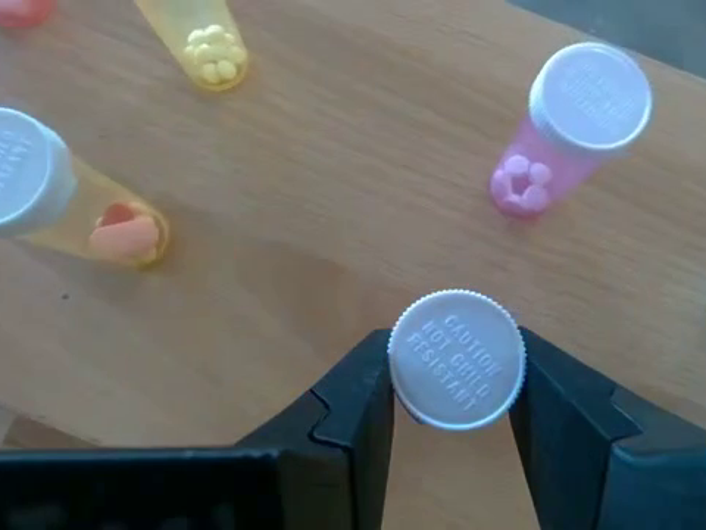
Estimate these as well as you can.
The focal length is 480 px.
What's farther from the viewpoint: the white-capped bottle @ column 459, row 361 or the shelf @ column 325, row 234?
the shelf
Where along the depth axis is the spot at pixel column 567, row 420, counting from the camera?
~69 mm
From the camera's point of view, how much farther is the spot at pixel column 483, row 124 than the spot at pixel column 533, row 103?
~61 mm
